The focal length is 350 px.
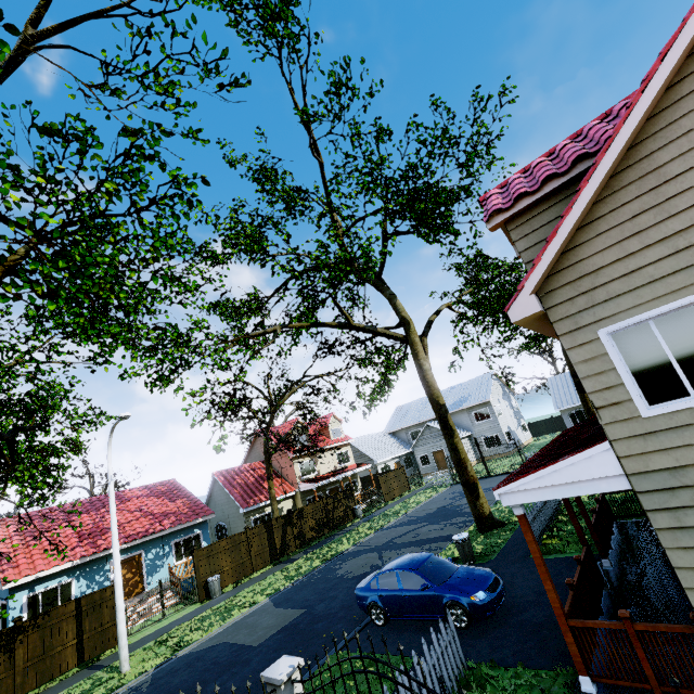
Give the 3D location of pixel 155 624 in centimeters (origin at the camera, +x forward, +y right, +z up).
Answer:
(1664, -918, -1329)

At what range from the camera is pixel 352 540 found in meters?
21.9

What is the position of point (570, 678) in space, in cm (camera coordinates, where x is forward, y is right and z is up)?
(625, 403, -597)

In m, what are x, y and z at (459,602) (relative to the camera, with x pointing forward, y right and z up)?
(8.91, 2.88, -6.56)

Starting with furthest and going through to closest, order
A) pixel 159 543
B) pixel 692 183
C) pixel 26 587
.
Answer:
1. pixel 159 543
2. pixel 26 587
3. pixel 692 183

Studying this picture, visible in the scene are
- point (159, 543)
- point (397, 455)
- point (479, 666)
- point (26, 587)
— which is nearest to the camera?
point (479, 666)

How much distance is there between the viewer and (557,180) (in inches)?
243

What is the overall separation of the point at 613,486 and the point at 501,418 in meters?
37.6

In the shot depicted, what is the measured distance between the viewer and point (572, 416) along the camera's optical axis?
34.6 meters

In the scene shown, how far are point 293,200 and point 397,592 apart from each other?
1956 centimetres

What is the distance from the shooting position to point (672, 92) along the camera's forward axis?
16.4ft

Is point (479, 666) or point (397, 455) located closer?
point (479, 666)

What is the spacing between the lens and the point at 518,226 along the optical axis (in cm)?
670

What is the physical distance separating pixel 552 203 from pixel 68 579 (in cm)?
2638

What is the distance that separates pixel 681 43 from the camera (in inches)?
188

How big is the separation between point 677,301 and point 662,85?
3.07 m

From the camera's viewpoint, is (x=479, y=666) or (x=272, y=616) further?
(x=272, y=616)

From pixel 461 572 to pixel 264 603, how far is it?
10.4 m

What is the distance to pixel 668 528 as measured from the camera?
190 inches

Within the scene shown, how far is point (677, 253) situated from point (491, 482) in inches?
1048

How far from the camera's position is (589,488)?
5438 mm

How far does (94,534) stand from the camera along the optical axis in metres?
20.3

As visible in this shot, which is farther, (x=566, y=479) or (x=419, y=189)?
(x=419, y=189)
